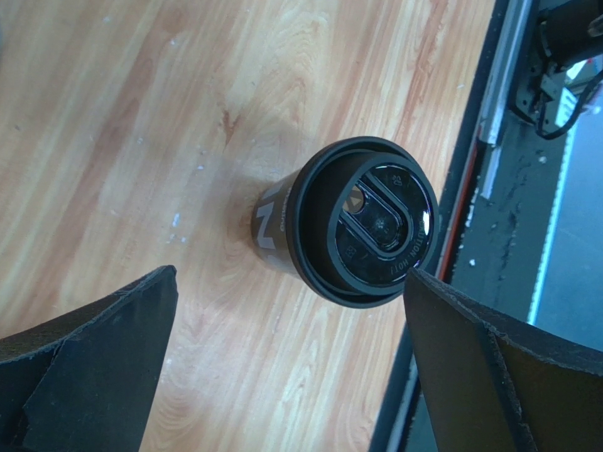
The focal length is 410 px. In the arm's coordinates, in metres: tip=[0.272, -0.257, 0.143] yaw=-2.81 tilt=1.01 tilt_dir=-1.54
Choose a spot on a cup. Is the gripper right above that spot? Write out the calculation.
Cup: at (345, 220)
Going straight down, the gripper lands at: (203, 270)
Error right in the picture ≈ 0.042 m
Error up in the picture ≈ 0.027 m
Picture right, in the arm's axes = (cos(yaw), sin(yaw)) = (cos(-2.81), sin(-2.81)) = (-0.946, -0.326)
Picture up, in the arm's axes = (-sin(yaw), cos(yaw)) = (0.326, -0.946)
Move = error right × picture right + error up × picture up = 0.042 × (-0.946, -0.326) + 0.027 × (0.326, -0.946) = (-0.031, -0.039) m
Goal = tip + move = (0.272, -0.257) + (-0.031, -0.039) = (0.241, -0.296) m
Distance to move = √((-0.031)² + (-0.039)²) = 0.050 m
Lined up (within 0.02 m)? 0.050 ≥ 0.02, so no
